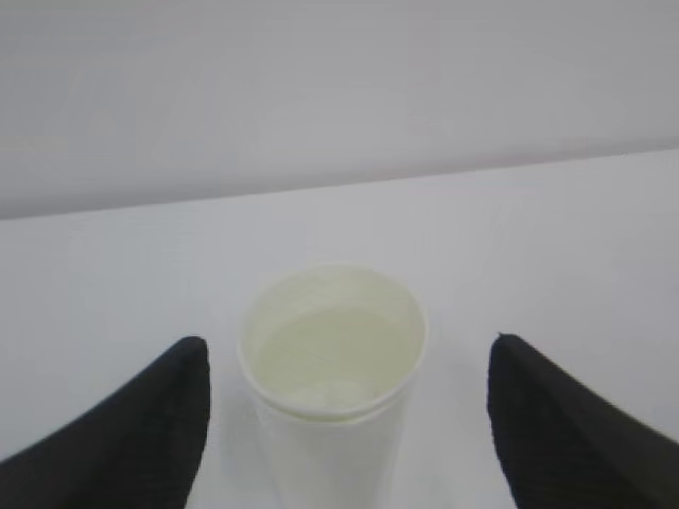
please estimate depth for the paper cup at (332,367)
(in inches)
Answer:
approximately 9.3 inches
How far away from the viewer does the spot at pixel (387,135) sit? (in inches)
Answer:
approximately 18.2 inches
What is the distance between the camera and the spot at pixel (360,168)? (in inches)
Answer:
approximately 18.9 inches
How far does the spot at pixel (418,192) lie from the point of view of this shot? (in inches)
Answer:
approximately 17.0 inches
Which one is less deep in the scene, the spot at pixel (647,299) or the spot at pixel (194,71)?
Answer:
the spot at pixel (647,299)
